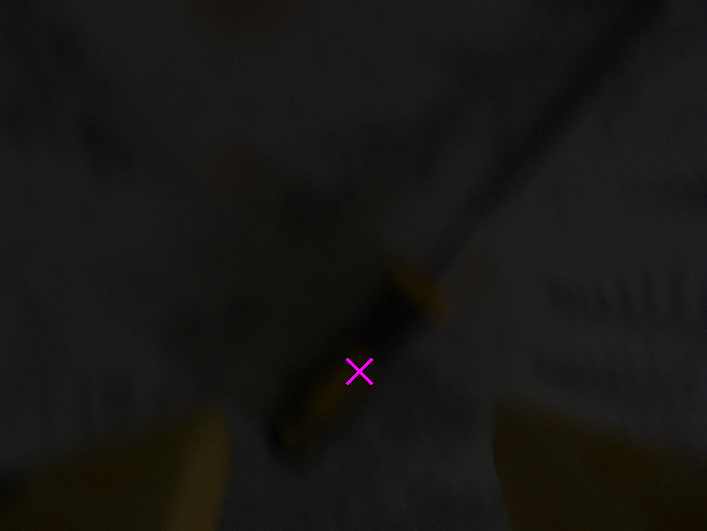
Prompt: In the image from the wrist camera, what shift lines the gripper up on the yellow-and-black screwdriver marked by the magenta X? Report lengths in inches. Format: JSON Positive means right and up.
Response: {"right_in": 0.0, "up_in": 0.2}

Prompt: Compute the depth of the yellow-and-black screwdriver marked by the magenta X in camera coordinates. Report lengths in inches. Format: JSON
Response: {"estimate_in": 4.1}

